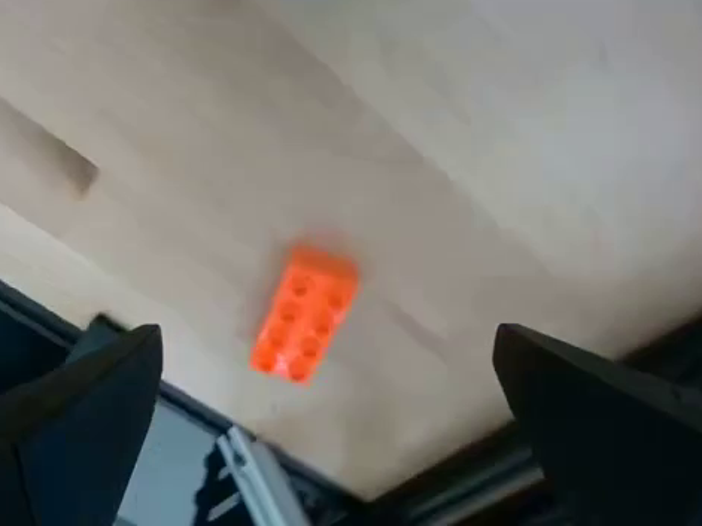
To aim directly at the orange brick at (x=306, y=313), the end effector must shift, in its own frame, down.
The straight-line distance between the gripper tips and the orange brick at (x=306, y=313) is 10.6 centimetres.
